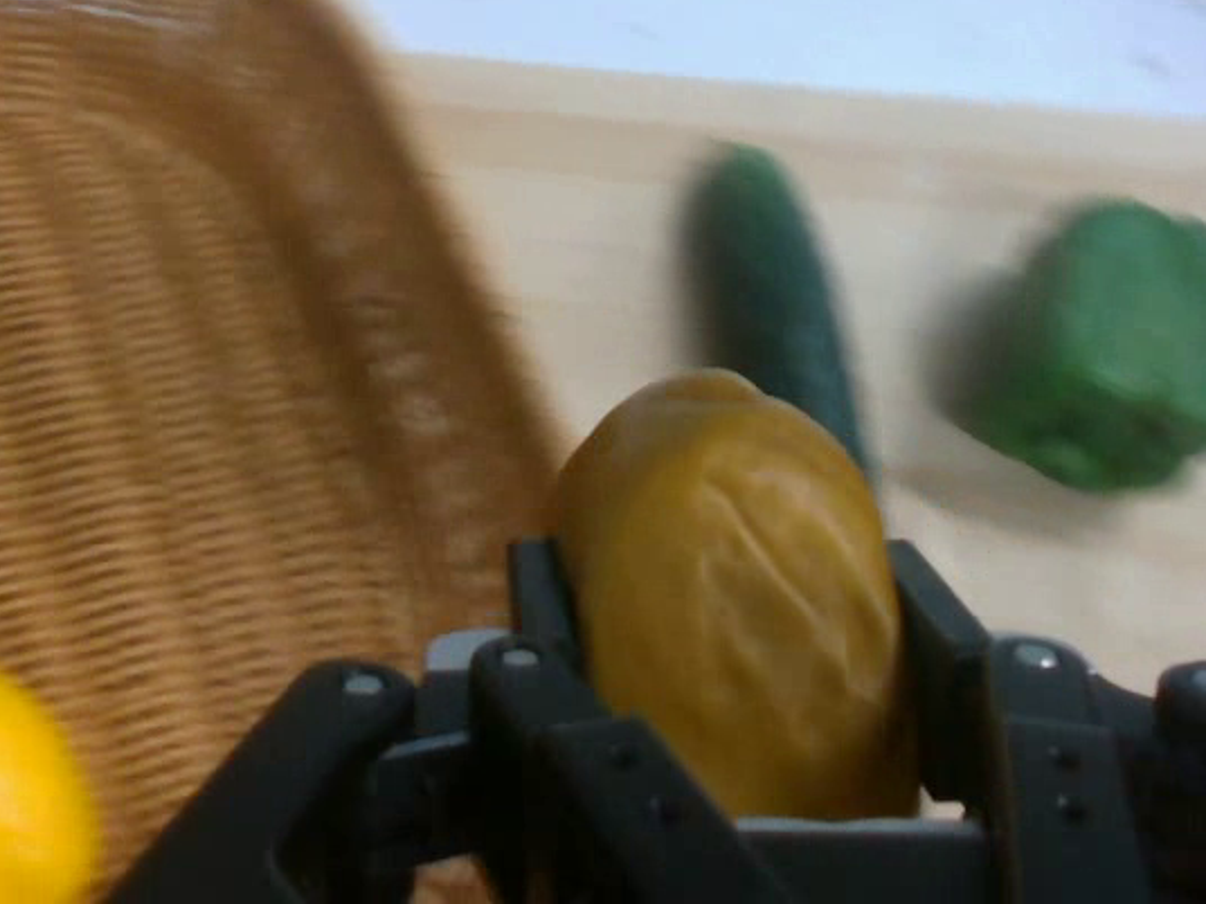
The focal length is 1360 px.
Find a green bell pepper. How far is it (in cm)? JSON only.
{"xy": [1096, 345], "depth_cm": 38.2}
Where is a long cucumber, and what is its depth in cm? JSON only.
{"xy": [766, 300], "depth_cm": 41.7}
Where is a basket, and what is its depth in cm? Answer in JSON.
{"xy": [104, 318], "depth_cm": 41.4}
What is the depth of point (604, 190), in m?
0.454
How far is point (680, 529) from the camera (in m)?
0.158
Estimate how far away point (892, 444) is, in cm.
43.1
